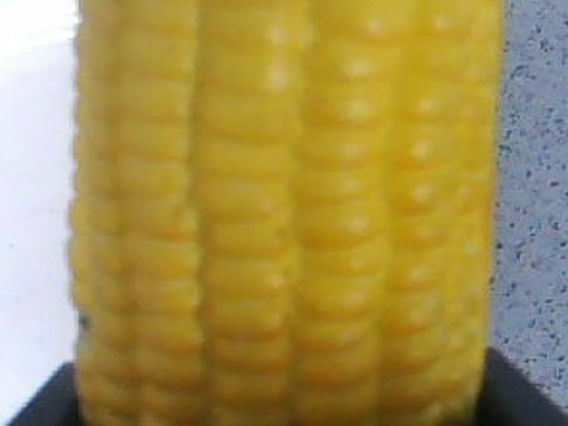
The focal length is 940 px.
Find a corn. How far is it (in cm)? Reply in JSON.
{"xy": [290, 43], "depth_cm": 8.6}
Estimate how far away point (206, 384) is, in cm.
9.3
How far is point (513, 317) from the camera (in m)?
0.310
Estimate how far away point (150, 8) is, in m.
0.088
